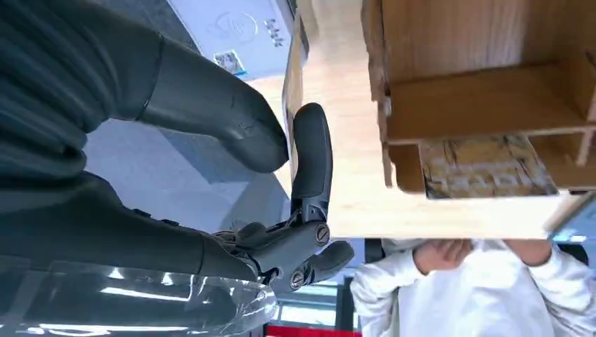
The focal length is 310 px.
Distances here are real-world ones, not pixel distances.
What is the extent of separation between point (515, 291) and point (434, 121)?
80.4 cm

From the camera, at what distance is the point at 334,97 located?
31.1 cm

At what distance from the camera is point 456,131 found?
0.168m

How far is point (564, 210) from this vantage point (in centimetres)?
45.2

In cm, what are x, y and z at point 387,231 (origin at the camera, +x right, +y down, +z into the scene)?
(17.4, 11.8, 59.3)

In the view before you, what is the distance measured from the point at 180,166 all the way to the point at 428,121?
1903 mm

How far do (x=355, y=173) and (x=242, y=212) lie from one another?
1003mm

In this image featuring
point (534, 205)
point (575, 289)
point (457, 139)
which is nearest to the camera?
point (457, 139)

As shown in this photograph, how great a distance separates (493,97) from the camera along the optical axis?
176 millimetres

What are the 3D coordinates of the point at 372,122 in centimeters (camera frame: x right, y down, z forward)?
(8.2, -5.3, 33.5)

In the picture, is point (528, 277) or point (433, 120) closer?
point (433, 120)

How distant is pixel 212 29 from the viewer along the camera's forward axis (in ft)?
0.795

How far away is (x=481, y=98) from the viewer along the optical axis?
0.582ft

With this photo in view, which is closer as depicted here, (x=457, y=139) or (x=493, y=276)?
(x=457, y=139)

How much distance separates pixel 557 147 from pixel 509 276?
0.758 m

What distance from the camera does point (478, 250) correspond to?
2.621 ft

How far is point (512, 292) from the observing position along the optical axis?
748 mm

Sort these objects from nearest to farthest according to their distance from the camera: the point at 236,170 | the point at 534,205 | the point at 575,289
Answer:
the point at 534,205, the point at 575,289, the point at 236,170

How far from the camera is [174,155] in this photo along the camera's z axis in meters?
1.793

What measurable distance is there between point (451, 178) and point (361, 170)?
275 mm

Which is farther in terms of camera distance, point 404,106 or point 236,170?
point 236,170

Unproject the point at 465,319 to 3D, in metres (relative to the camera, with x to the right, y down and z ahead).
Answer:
(0.412, 0.368, 0.743)
